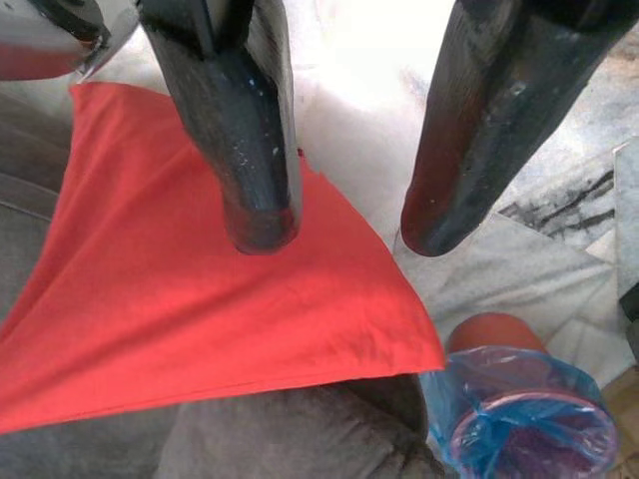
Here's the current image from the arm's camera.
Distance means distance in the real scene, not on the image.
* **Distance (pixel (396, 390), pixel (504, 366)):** 33.8 centimetres.
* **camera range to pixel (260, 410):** 33.9 centimetres.
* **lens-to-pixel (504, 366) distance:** 67.0 centimetres.
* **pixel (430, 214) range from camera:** 8.7 centimetres.
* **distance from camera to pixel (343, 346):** 31.5 centimetres.
